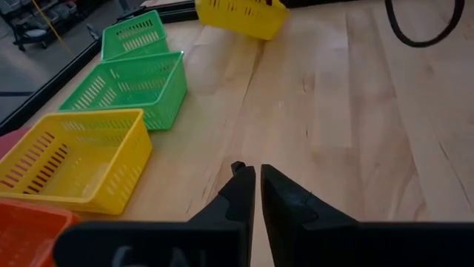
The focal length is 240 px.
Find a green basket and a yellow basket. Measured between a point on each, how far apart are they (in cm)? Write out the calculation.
Green basket: pixel (141, 82), depth: about 38.5 cm
Yellow basket: pixel (244, 15), depth: about 40.0 cm
Gap in the image plane: about 20.3 cm
Depth gap = 40.0 - 38.5 = 1.5 cm
Straight-line distance = sqrt(gap in the image plane^2 + depth gap^2) = sqrt(20.3^2 + 1.5^2) = 20.4 cm
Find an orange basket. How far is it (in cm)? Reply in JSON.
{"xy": [33, 222], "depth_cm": 23.3}
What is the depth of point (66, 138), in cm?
32.3
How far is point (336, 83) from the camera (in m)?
0.324
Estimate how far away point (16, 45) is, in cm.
294.0
